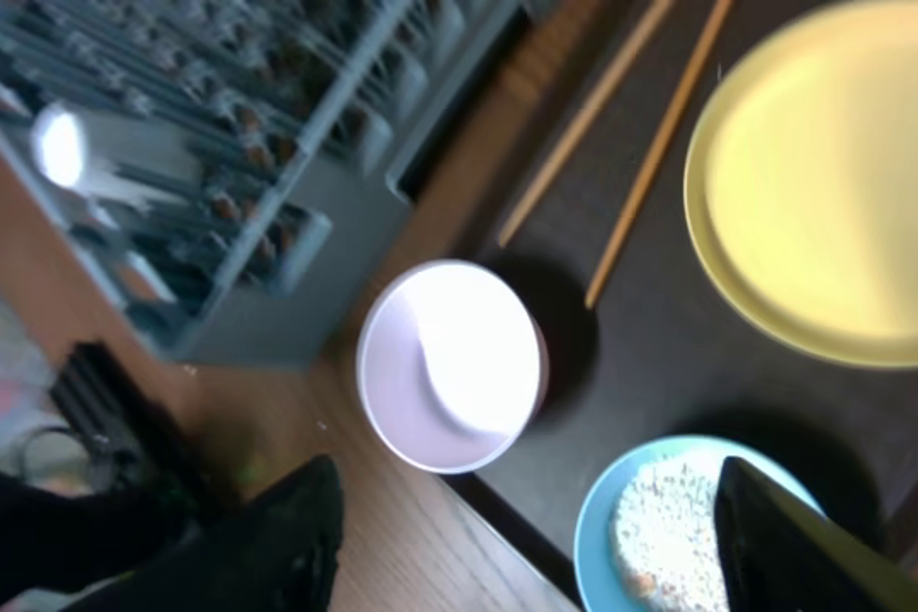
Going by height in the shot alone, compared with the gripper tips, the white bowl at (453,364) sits higher.
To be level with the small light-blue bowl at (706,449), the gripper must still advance 15 cm.
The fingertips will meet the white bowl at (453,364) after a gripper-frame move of 5 cm left, 12 cm down and 24 cm forward.
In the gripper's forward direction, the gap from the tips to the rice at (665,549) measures 14 cm.
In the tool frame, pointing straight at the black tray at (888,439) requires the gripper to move down.
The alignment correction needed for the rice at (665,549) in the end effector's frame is 7 cm right and 16 cm down.
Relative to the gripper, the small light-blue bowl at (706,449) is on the right.
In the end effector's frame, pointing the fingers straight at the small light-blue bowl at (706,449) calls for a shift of 9 cm right and 11 cm down.
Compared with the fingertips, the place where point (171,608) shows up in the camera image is lower.
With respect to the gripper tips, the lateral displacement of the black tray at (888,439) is 18 cm right.
